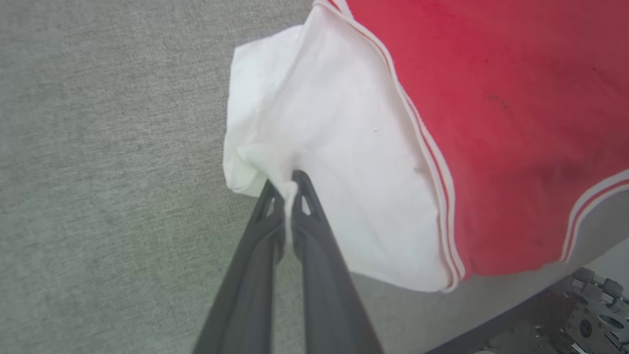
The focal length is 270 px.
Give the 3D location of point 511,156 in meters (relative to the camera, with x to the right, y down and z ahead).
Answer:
(0.112, -0.012, 0.156)

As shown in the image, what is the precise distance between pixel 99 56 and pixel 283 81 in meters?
0.087

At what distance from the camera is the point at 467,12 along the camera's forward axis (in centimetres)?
16.3

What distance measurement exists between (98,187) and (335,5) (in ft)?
0.480

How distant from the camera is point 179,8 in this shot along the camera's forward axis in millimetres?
127

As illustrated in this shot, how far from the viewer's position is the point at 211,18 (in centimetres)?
13.0

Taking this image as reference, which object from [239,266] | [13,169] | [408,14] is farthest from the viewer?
[408,14]

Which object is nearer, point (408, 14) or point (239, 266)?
point (239, 266)

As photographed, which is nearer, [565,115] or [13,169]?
[13,169]

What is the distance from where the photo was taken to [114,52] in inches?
4.66

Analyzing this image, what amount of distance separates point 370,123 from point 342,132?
1.6 cm

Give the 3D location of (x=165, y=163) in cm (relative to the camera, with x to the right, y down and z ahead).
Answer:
(-6.8, -0.6, 12.0)

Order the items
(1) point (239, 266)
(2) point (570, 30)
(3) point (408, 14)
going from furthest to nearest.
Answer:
(2) point (570, 30) > (3) point (408, 14) > (1) point (239, 266)

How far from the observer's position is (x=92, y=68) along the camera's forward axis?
0.116 meters

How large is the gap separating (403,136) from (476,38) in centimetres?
8.5

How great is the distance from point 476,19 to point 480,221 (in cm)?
12.4

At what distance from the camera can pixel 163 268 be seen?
0.390 feet

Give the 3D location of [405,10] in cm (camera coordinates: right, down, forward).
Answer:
(5.3, -9.7, 15.3)

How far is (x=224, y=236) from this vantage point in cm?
12.6

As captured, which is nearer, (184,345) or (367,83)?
(184,345)

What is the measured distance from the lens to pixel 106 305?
113mm

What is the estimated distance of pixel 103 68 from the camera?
117 millimetres

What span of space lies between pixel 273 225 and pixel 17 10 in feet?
0.543
